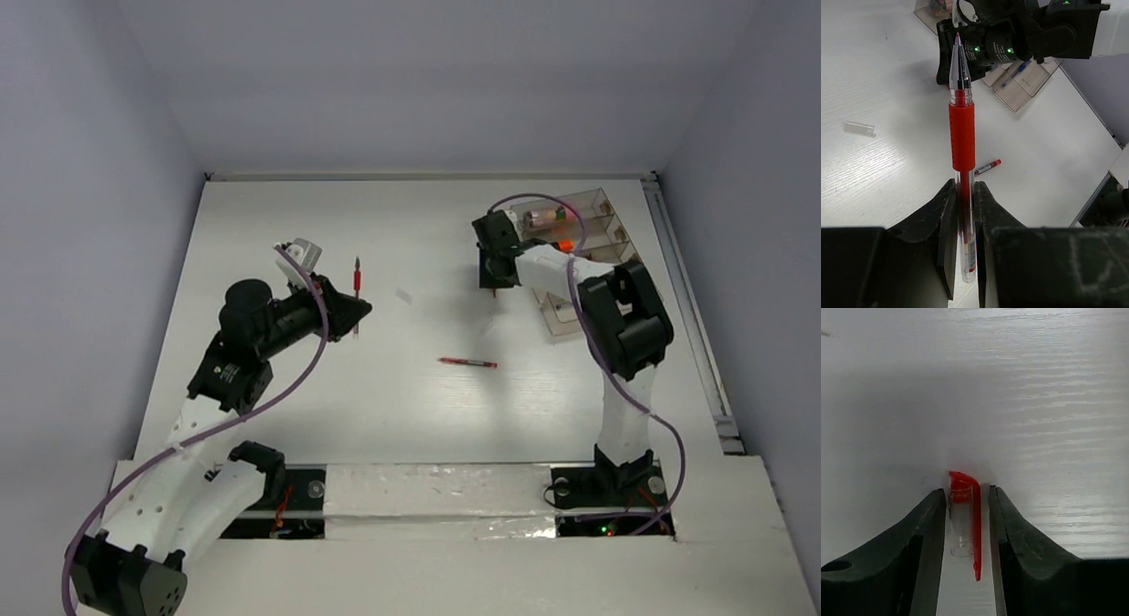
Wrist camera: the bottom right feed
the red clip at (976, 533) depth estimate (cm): 15.5
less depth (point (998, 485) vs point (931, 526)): point (931, 526)
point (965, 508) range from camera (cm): 15.2
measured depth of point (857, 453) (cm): 14.6
